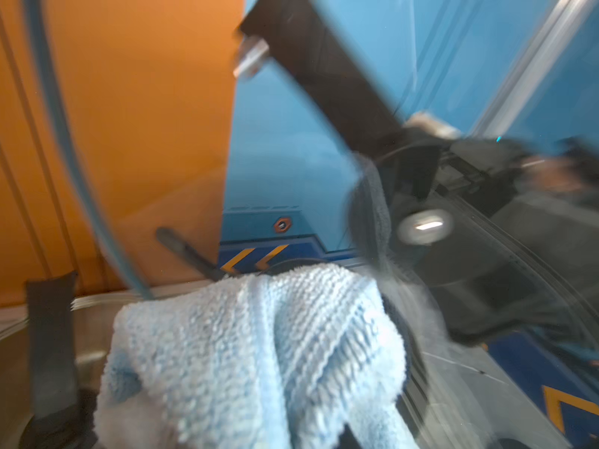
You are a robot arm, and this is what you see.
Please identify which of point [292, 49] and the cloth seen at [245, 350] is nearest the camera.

The cloth seen at [245, 350].

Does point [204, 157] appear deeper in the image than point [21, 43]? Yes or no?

Yes.

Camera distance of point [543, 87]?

54.9cm.

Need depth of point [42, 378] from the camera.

20.8cm.

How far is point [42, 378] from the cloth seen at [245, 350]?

26.9cm.

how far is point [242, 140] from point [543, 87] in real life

63.2cm.

